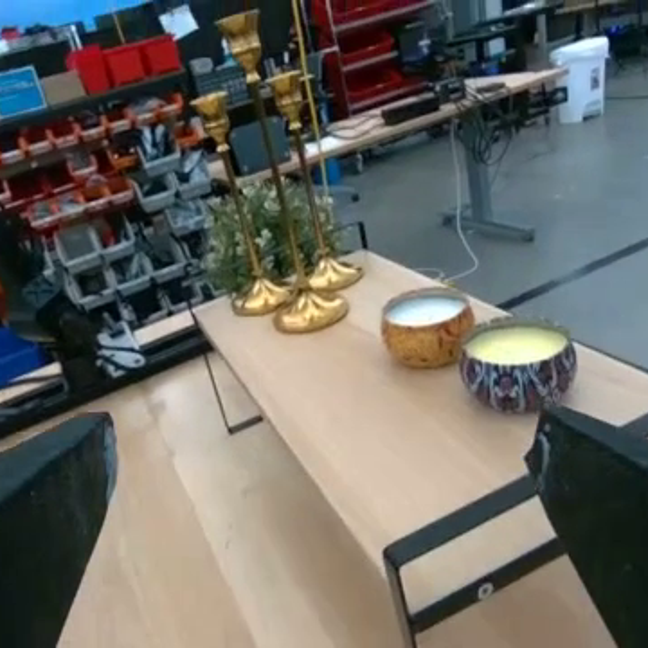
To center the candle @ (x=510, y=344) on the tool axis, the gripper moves 127 mm to the right and 68 mm down.
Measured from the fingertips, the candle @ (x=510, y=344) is 255 mm away.
